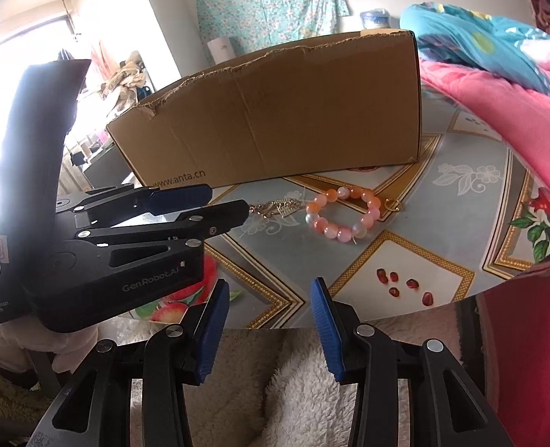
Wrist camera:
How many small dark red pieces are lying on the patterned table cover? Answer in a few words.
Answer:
Five pieces
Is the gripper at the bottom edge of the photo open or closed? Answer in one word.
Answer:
Open
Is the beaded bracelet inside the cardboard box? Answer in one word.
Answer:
No
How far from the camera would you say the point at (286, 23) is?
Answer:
151.2 centimetres
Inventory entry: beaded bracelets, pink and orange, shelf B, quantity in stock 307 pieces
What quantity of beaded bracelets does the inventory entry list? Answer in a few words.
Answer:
307 pieces
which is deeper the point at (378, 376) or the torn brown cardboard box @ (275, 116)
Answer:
the torn brown cardboard box @ (275, 116)
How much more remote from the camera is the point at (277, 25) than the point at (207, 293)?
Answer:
138.7 centimetres
